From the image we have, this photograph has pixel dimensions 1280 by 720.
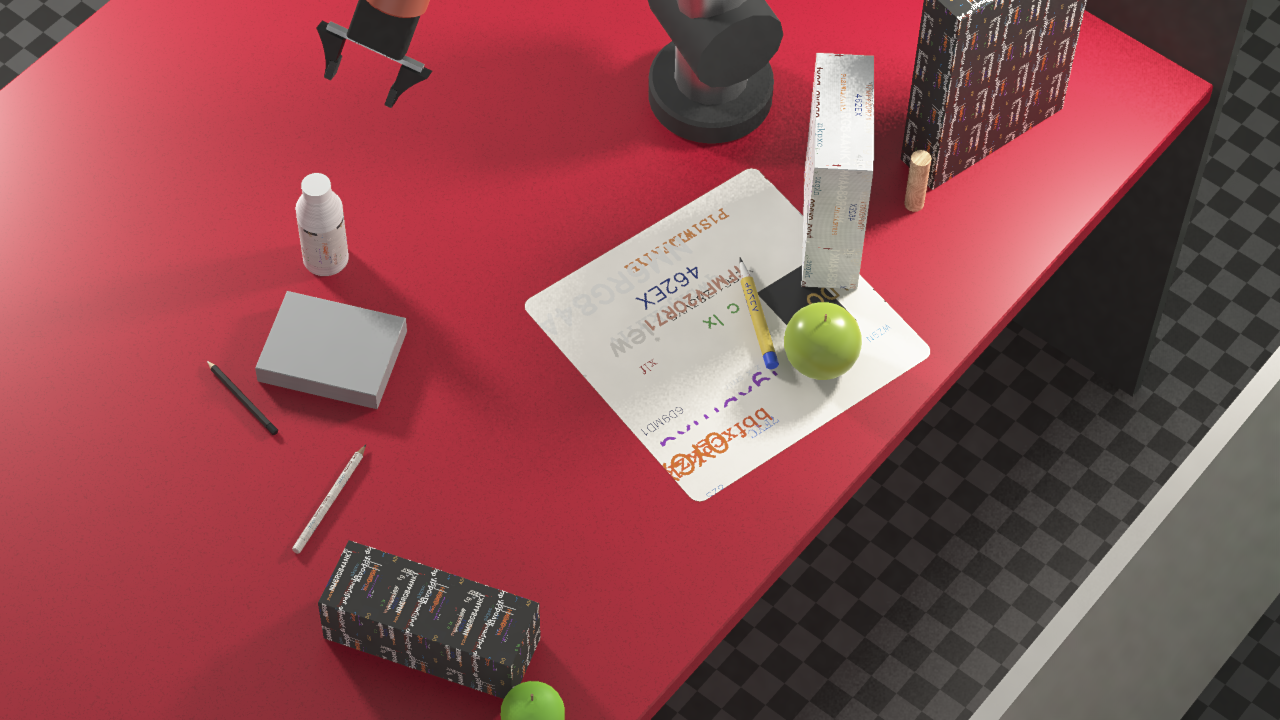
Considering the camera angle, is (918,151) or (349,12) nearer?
(918,151)

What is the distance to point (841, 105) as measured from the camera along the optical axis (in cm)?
287.0

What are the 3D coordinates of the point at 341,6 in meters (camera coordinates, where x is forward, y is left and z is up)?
(3.205, 0.339, 0.402)

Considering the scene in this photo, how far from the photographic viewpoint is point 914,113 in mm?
3012

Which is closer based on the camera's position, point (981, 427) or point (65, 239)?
point (65, 239)

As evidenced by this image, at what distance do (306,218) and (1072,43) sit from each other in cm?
84.2

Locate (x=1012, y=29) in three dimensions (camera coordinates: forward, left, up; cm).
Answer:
(292.2, -38.6, 34.3)

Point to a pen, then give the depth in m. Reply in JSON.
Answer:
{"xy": [328, 500], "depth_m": 2.830}

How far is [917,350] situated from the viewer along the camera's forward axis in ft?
9.681

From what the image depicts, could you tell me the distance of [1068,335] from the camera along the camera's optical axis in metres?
3.677

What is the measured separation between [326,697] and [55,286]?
57.7 centimetres

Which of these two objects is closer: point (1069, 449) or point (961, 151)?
point (961, 151)

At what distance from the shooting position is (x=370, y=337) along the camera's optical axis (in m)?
2.920

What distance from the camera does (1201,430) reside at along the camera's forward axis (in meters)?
3.647

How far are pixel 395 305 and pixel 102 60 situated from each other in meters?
0.478

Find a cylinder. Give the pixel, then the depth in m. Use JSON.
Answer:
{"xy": [917, 180], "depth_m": 3.007}

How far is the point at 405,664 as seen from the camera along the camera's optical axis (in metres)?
2.734

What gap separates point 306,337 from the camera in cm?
291.9

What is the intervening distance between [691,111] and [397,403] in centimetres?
47.4
